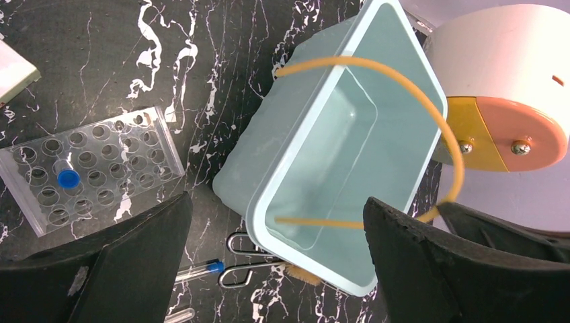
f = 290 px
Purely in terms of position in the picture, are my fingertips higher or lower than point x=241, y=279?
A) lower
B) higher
B) higher
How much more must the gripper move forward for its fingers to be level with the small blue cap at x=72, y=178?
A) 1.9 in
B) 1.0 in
A) 1.9 in
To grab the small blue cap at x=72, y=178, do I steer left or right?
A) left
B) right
A) left
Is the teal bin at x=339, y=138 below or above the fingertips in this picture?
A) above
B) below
A) above
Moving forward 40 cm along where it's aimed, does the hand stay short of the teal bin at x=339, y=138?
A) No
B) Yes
A) No
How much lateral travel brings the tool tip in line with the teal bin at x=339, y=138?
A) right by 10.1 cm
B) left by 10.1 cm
A) right by 10.1 cm
